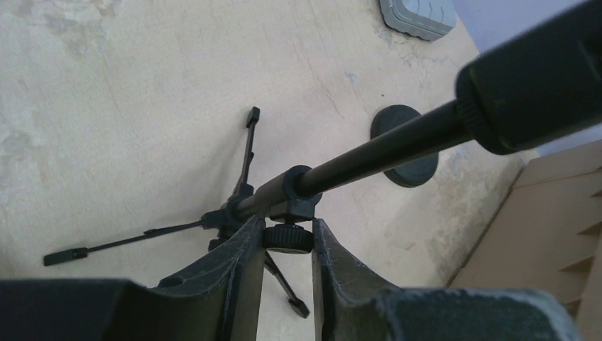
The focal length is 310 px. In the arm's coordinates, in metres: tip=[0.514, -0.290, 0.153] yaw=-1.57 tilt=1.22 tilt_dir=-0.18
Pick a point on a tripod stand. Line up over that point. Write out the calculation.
Tripod stand: at (214, 220)
Spot straight below the gripper: (289, 223)
Gap right in the image ~ -0.022 m
Gap up in the image ~ 0.010 m
Image right, in the arm's axes = (cos(yaw), sin(yaw)) = (cos(-1.57), sin(-1.57)) = (0.001, -1.000)
Image up, in the arm's axes = (-sin(yaw), cos(yaw)) = (1.000, 0.001)
Move = gap right * image right + gap up * image up = -0.022 * (0.001, -1.000) + 0.010 * (1.000, 0.001) = (0.010, 0.022) m
Target = tip + move = (0.514, -0.290) + (0.010, 0.022) = (0.524, -0.268) m
Length of the move = sqrt(0.010**2 + 0.022**2) = 0.024 m
Lined up to begin with (within 0.02 m)? 0.024 >= 0.02, so no
